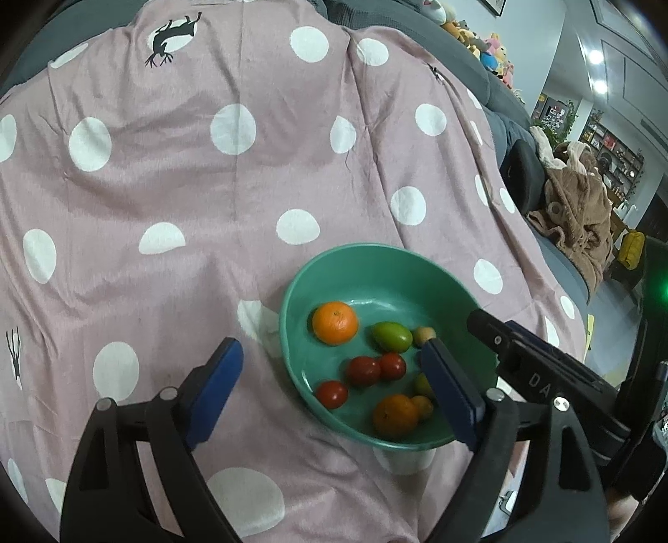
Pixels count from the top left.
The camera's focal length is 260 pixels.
On screen, relative to the green fruit @ (395, 338), is the pink polka-dot cloth @ (200, 148) up or down?
up
I'm curious, is the orange fruit @ (335, 321) narrower than 7 cm? (Y/N)
Y
Toward the green bowl @ (386, 283) in the image: is the pink polka-dot cloth @ (200, 148) moved up or down?
down
What horizontal direction, left or right, takes the pink polka-dot cloth @ (200, 148) to the green bowl @ (386, 283) in this picture?
right
Relative to the small red fruit @ (393, 366), how far left/right, up/down and forward/back is the green fruit @ (395, 338), using the camera's directions? Use cm.
right 0.5, up 2.4, forward 1.8
Which direction, right or left, would a robot push the orange fruit @ (335, 321) to get it to the pink polka-dot cloth @ (200, 148)?
left
